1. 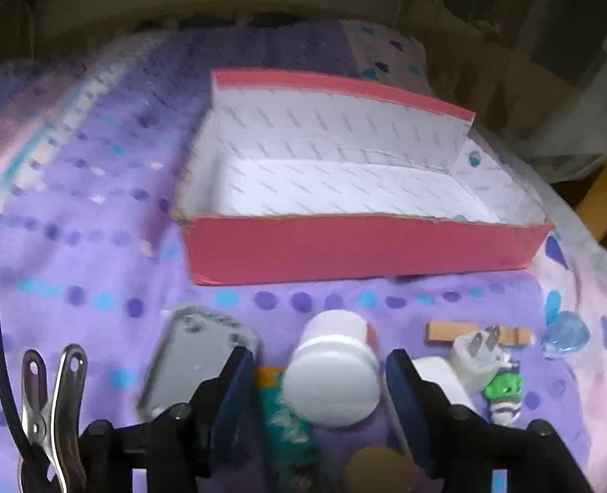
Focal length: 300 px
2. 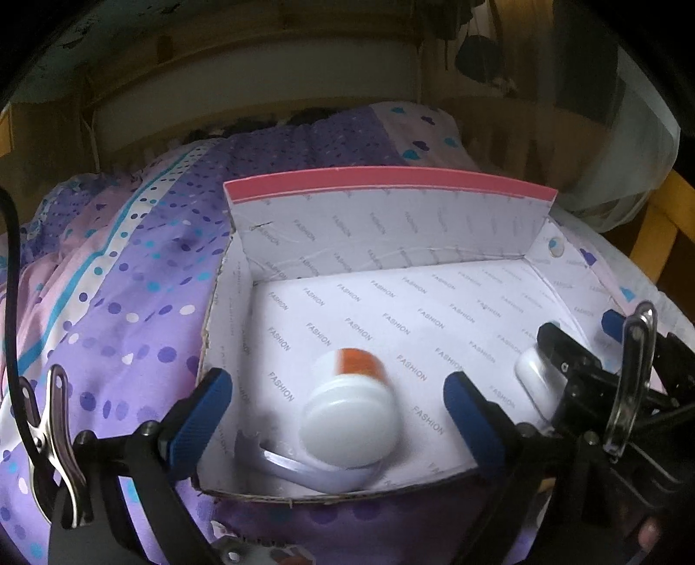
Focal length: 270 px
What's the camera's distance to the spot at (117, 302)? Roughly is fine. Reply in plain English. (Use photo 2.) The camera is 7 inches from the spot at (117, 302).
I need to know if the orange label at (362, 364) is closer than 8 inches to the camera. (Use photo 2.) Yes.
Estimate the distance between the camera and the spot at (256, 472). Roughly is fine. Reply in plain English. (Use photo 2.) Roughly 4 inches.
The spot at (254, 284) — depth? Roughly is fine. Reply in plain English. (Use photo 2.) It's 8 inches away.
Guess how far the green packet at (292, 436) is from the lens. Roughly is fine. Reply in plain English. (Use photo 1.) Approximately 4 inches.
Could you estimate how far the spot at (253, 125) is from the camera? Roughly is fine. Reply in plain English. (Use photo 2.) It's about 40 inches away.
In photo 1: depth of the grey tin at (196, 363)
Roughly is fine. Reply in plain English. Roughly 5 inches from the viewpoint.
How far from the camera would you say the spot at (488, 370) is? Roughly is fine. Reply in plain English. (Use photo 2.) Roughly 6 inches from the viewpoint.
